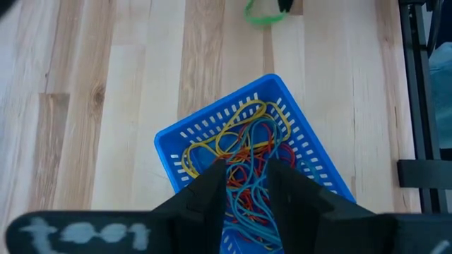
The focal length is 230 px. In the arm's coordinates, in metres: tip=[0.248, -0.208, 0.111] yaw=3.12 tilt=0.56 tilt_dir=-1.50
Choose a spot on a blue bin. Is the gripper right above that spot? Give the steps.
Blue bin: at (185, 138)
Where the gripper would land: (246, 173)
Offset right in the picture ≈ -0.055 m
Offset up in the picture ≈ 0.031 m
Picture right, in the arm's axes = (cos(yaw), sin(yaw)) = (cos(3.12), sin(3.12)) = (-1.000, 0.022)
Picture up, in the arm's axes = (-sin(yaw), cos(yaw)) = (-0.022, -1.000)
Move = offset right * picture right + offset up * picture up = -0.055 * (-1.000, 0.022) + 0.031 * (-0.022, -1.000) = (0.054, -0.032) m
Goal = tip + move = (0.248, -0.208) + (0.054, -0.032) = (0.302, -0.240) m
Distance to move = sqrt(0.054^2 + (-0.032)^2) = 0.063 m
Lined up (within 0.02 m)? 0.063 >= 0.02, so no
